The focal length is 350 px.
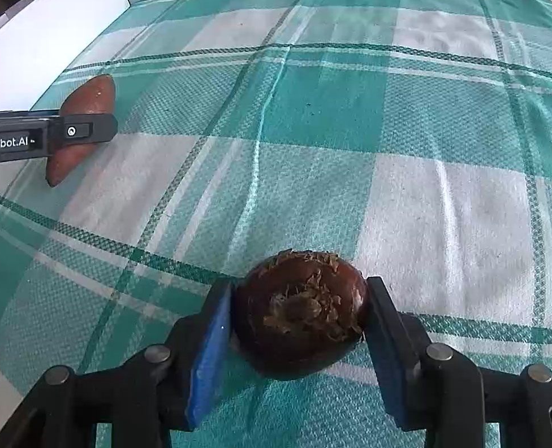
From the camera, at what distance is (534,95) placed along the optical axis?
0.519ft

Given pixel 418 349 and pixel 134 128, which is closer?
pixel 418 349

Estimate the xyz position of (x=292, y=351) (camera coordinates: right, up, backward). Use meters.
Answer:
(0.004, -0.037, -0.096)

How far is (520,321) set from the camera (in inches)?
4.07

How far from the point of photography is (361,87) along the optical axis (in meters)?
0.190

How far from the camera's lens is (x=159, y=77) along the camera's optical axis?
0.820 feet

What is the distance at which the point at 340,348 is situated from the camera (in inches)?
3.84

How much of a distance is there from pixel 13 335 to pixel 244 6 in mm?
338

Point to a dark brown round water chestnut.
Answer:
(302, 312)

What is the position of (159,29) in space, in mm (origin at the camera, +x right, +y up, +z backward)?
(-130, 207, -319)

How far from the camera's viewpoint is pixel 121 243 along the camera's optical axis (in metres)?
0.165

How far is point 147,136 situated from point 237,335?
157 mm

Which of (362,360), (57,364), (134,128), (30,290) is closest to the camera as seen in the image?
(362,360)

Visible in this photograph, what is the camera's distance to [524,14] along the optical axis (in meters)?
0.207

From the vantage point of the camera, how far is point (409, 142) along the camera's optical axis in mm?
160

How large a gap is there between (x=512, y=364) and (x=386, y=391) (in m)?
0.061

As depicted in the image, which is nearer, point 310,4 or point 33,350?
point 33,350

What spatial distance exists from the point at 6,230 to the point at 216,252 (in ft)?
0.594
